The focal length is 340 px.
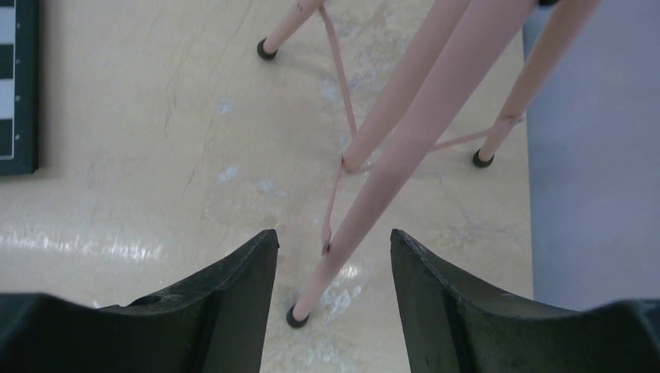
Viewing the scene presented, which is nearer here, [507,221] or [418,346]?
[418,346]

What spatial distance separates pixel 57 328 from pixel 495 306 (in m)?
0.065

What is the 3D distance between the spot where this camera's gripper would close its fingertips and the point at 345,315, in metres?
0.198

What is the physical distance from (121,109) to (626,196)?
0.468 m

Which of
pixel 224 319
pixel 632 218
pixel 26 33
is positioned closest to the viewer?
pixel 224 319

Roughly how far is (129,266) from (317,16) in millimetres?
318

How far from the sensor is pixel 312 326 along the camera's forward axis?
31.7 cm

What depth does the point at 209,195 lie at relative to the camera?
1.059 feet

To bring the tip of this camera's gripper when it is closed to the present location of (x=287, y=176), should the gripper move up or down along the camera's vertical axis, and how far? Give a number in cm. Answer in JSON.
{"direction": "up", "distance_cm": 4.1}

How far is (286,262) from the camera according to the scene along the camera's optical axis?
0.323 meters

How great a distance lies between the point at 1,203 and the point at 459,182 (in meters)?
0.434

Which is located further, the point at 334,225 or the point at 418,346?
the point at 334,225

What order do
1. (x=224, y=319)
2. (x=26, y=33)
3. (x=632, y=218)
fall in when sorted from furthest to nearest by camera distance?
(x=26, y=33), (x=632, y=218), (x=224, y=319)

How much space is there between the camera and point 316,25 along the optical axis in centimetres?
37.0

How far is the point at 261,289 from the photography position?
10.8cm

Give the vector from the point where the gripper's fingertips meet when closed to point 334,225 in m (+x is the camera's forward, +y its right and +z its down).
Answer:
(0.189, 0.000, 0.008)

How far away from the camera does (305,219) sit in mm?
332

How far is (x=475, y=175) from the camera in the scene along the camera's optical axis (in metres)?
0.368

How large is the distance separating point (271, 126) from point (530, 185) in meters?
0.294

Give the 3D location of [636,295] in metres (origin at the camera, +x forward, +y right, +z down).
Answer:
(0.273, 0.245, 0.086)

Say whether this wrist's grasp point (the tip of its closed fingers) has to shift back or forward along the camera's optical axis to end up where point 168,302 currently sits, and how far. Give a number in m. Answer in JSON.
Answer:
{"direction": "back", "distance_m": 0.082}

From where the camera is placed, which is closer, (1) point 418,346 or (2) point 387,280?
(1) point 418,346

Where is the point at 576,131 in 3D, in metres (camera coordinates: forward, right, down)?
(0.341, 0.245, -0.061)

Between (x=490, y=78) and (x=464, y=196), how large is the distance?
5.80 inches

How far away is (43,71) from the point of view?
0.319m

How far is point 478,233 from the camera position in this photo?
1.169ft

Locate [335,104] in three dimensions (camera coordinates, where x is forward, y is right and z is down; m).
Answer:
(0.358, -0.001, -0.092)
